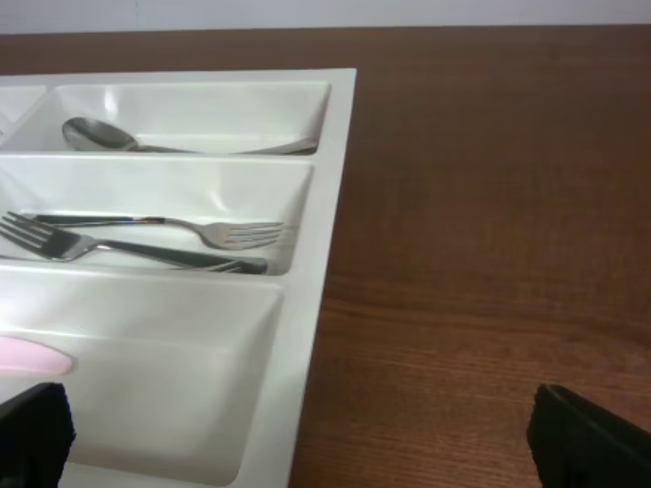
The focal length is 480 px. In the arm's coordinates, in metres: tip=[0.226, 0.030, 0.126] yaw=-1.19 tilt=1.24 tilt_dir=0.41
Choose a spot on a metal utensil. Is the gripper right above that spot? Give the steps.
Metal utensil: pixel (57, 245)
Where the gripper would land: below the picture
Gap right in the picture ≈ -0.179 m
Gap up in the picture ≈ 0.189 m
Picture right, in the arm's axes = (cos(yaw), sin(yaw)) = (cos(-1.19), sin(-1.19)) = (0.372, -0.928)
Picture up, in the arm's axes = (-sin(yaw), cos(yaw)) = (0.928, 0.372)
Move = gap right × picture right + gap up × picture up = -0.179 × (0.372, -0.928) + 0.189 × (0.928, 0.372) = (0.109, 0.236) m
Target = tip + move = (0.226, 0.030) + (0.109, 0.236) = (0.335, 0.266) m
Length of the move = √(0.109² + 0.236²) = 0.260 m
Lined up (within 0.02 m)? 0.260 ≥ 0.02, so no
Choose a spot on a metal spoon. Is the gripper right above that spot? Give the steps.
Metal spoon: pixel (94, 135)
Where the gripper would land: below the picture
Gap right in the picture ≈ -0.182 m
Gap up in the picture ≈ 0.301 m
Picture right, in the arm's axes = (cos(yaw), sin(yaw)) = (cos(-1.19), sin(-1.19)) = (0.372, -0.928)
Picture up, in the arm's axes = (-sin(yaw), cos(yaw)) = (0.928, 0.372)
Move = gap right × picture right + gap up × picture up = -0.182 × (0.372, -0.928) + 0.301 × (0.928, 0.372) = (0.212, 0.281) m
Target = tip + move = (0.226, 0.030) + (0.212, 0.281) = (0.438, 0.311) m
Length of the move = √(0.212² + 0.281²) = 0.352 m
Lined up (within 0.02 m)? 0.352 ≥ 0.02, so no
